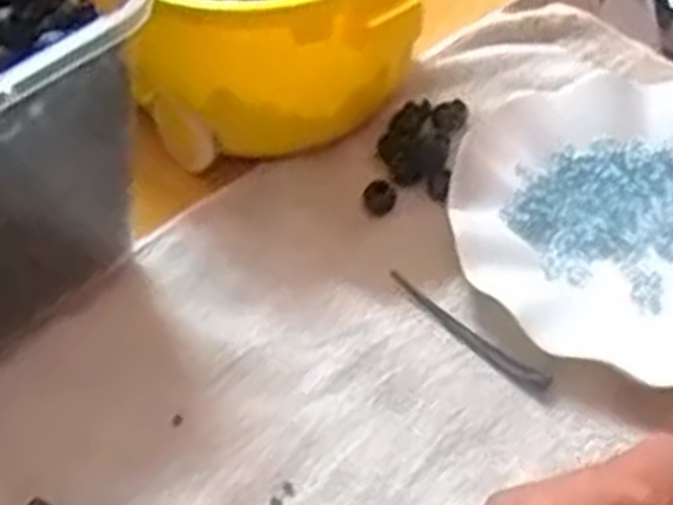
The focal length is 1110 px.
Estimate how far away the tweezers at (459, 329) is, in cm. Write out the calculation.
Edges: (392, 280), (549, 388)
Physical size parallel to the image plane: about 8.4 cm
Apparent size = sqrt((549 - 392)^2 + (388 - 280)^2) = 191 px
Depth = focal length * physical size / apparent size = 1110 * 8.4 / 191 = 48.8 cm
